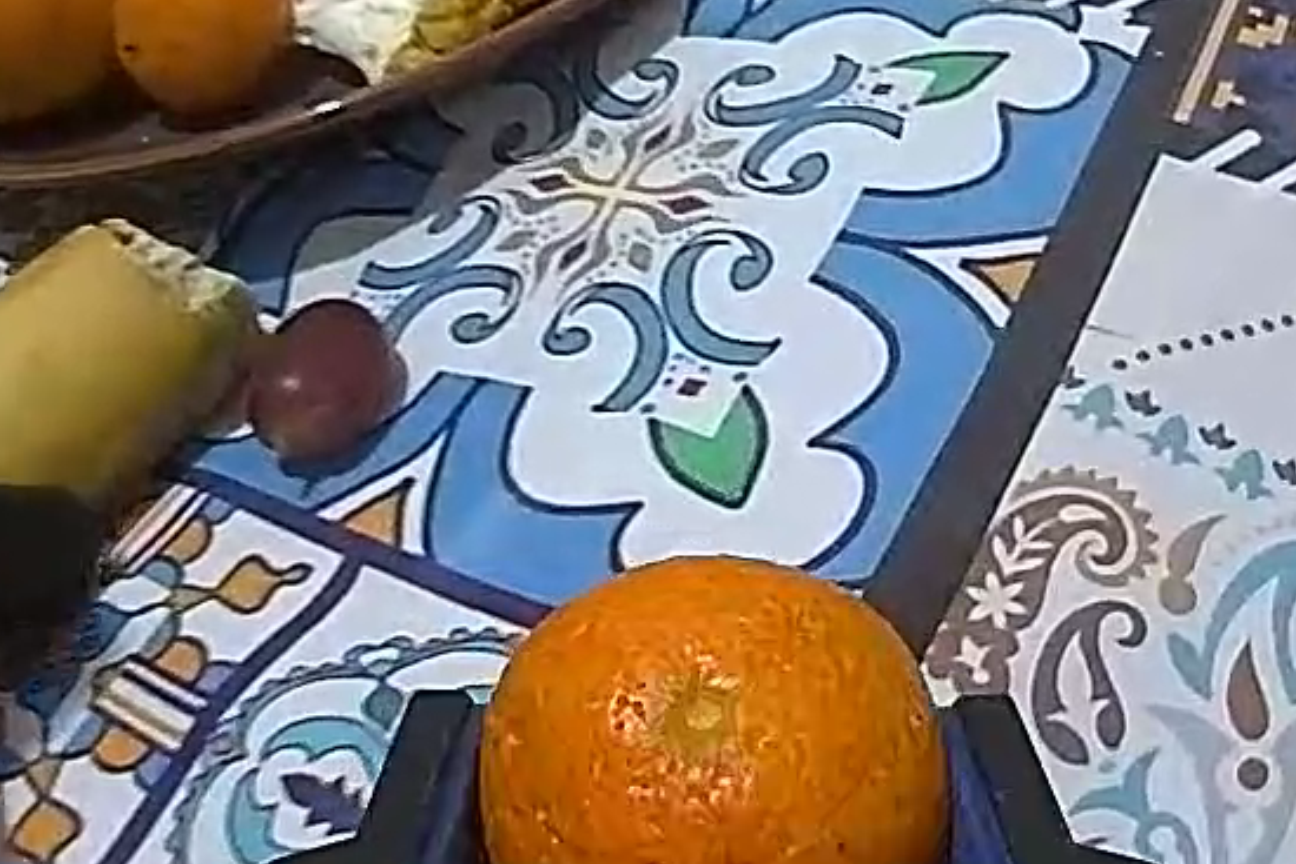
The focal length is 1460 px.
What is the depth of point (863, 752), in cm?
10.1
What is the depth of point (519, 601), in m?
0.17
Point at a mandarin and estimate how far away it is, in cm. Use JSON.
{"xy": [712, 785], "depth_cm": 9.8}
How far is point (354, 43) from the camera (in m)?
0.24
